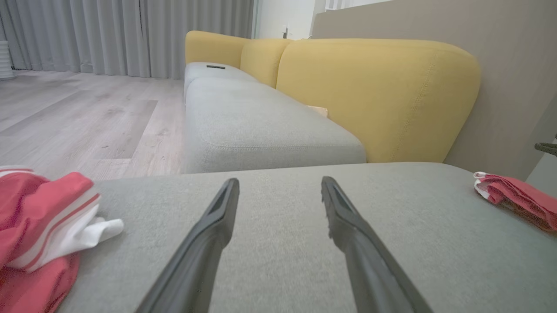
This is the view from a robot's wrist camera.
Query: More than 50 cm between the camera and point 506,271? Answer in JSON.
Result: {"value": false}
